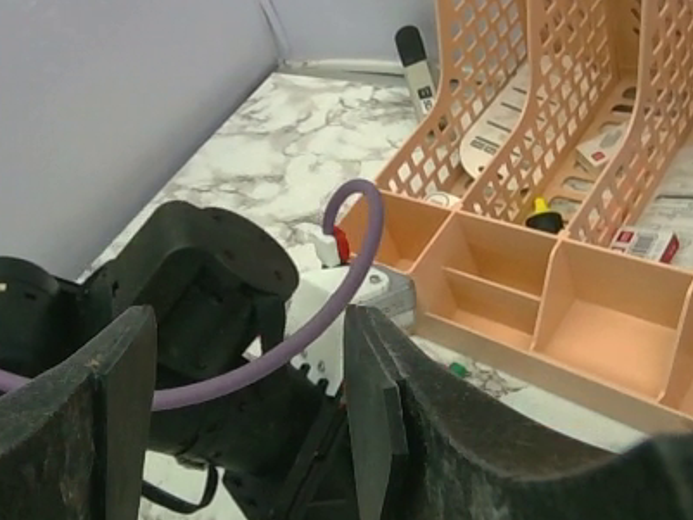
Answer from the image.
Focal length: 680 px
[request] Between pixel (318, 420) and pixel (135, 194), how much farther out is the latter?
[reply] ~18.4 inches.
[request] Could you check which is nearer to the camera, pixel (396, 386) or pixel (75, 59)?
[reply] Pixel (396, 386).
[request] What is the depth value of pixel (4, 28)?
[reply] ~25.9 inches.
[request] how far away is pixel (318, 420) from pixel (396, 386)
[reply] ~10.8 inches.
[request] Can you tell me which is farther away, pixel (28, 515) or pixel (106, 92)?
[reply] Pixel (106, 92).
